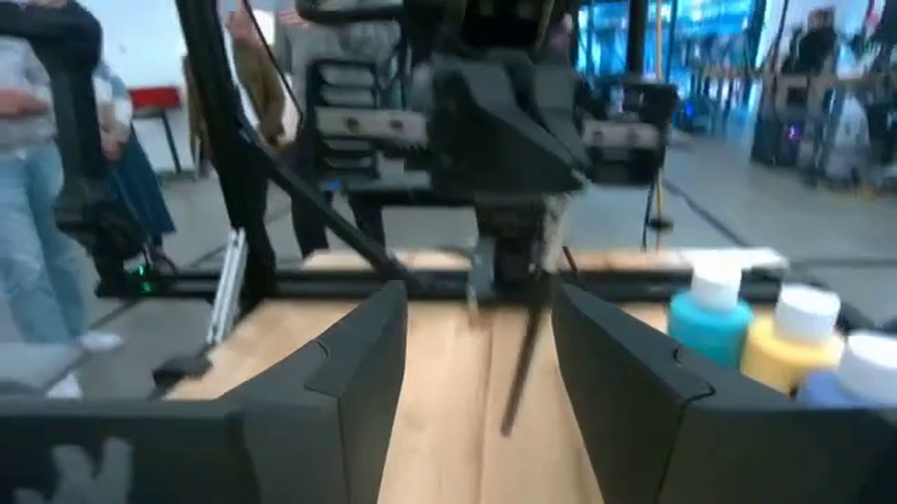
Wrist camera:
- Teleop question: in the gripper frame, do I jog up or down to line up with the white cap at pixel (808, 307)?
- Down.
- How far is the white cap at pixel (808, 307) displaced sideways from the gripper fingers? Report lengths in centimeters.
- Right: 18.9 centimeters.
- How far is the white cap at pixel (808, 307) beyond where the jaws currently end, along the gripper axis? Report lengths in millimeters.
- 126 millimeters.
